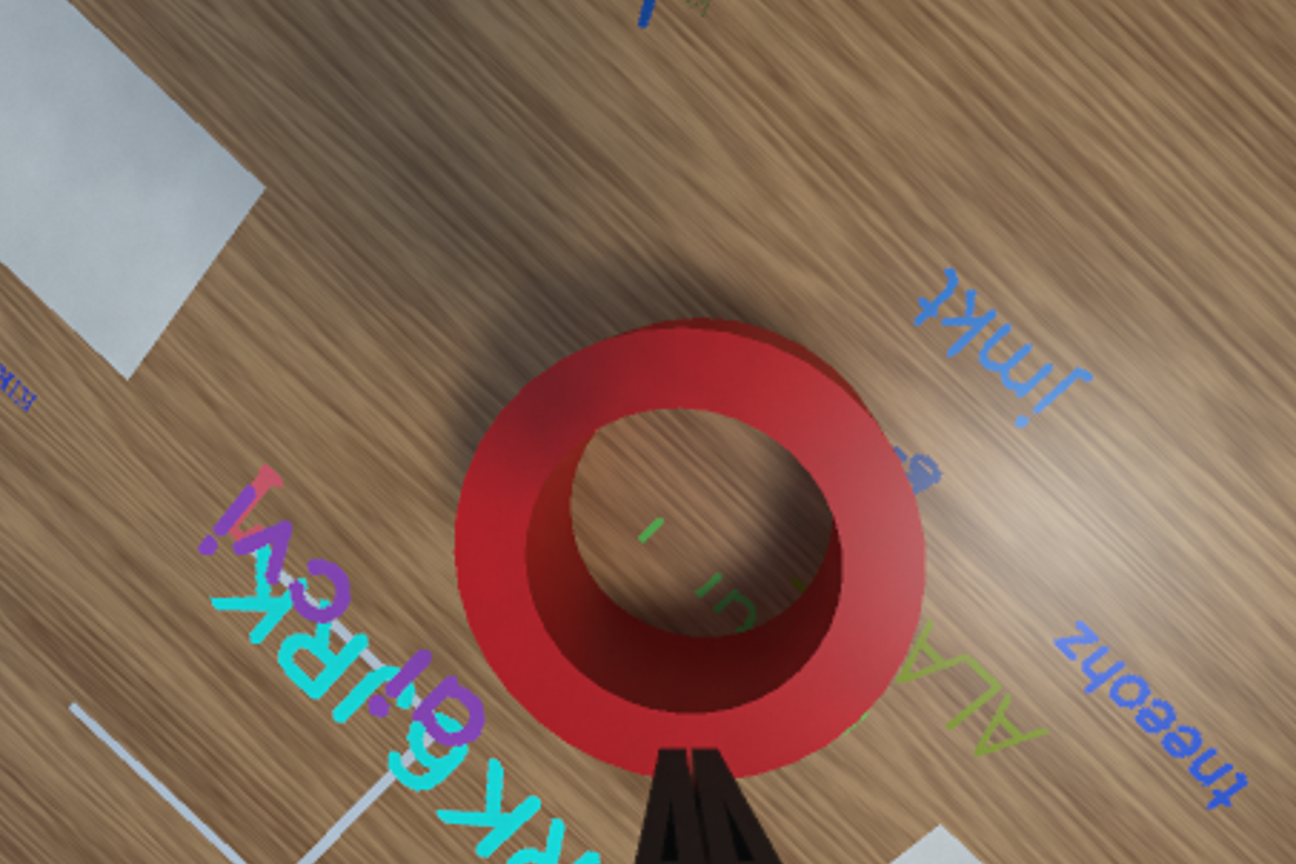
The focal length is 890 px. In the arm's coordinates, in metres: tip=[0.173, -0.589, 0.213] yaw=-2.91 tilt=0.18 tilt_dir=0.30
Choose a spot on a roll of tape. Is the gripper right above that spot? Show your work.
Roll of tape: pixel (639, 665)
Going straight down, the gripper lands at: (739, 516)
Gap right in the picture ~ -0.025 m
Gap up in the picture ~ -0.035 m
Picture right, in the arm's axes = (cos(yaw), sin(yaw)) = (cos(-2.91), sin(-2.91)) = (-0.973, -0.230)
Picture up, in the arm's axes = (-sin(yaw), cos(yaw)) = (0.230, -0.973)
Move = gap right * picture right + gap up * picture up = -0.025 * (-0.973, -0.230) + (-0.035) * (0.230, -0.973) = (0.016, 0.040) m
Target = tip + move = (0.173, -0.589) + (0.016, 0.040) = (0.189, -0.549) m
Distance to move = sqrt(0.016**2 + 0.040**2) = 0.043 m
Lined up (within 0.02 m)? 0.043 >= 0.02, so no
